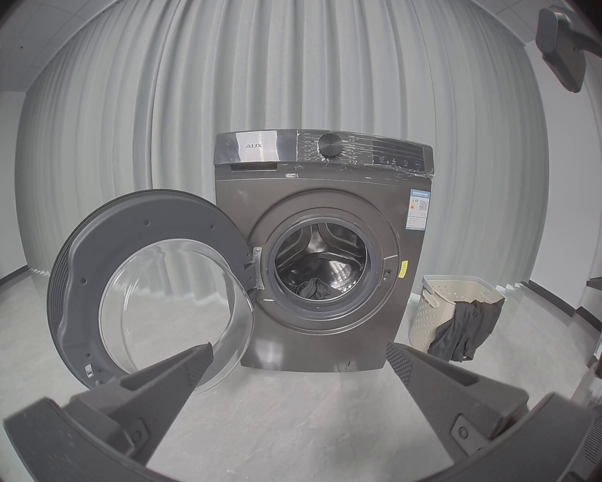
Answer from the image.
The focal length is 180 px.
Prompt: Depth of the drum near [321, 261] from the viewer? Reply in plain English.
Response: The drum near [321, 261] appears at a camera distance of 0.829m.

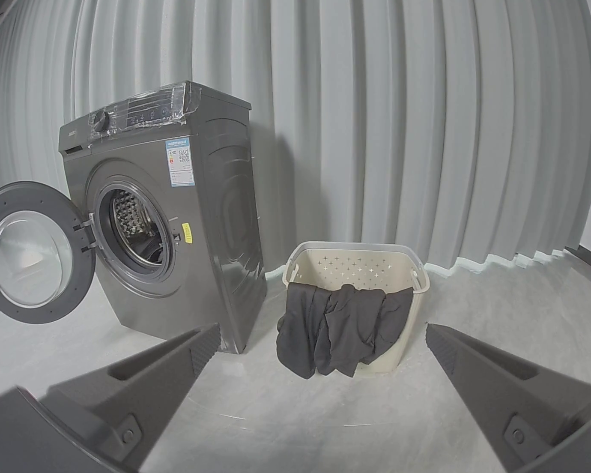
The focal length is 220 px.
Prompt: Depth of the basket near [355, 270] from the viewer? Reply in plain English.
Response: The basket near [355, 270] appears at a camera distance of 0.763m.

